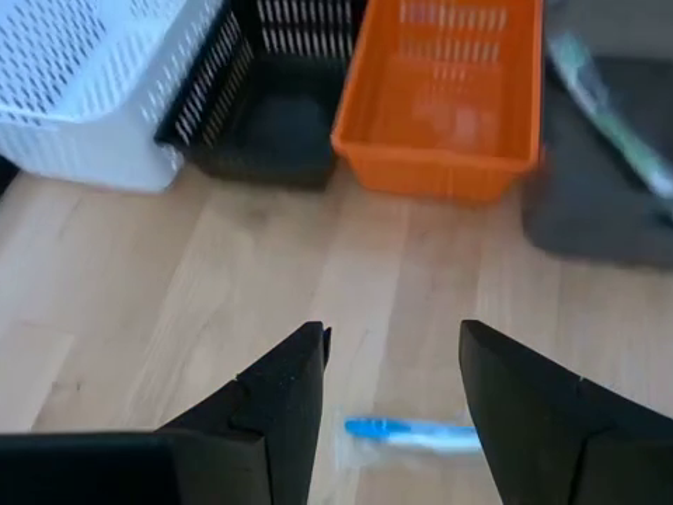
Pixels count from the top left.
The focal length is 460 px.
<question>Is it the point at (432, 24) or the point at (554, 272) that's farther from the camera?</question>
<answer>The point at (432, 24).</answer>
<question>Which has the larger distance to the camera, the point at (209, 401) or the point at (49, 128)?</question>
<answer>The point at (49, 128).</answer>
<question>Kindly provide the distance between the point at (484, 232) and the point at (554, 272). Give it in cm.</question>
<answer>Approx. 4.8cm.</answer>
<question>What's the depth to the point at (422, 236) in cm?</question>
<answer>Approx. 28.7cm.</answer>
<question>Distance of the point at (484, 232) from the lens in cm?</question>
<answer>Approx. 28.4cm.</answer>
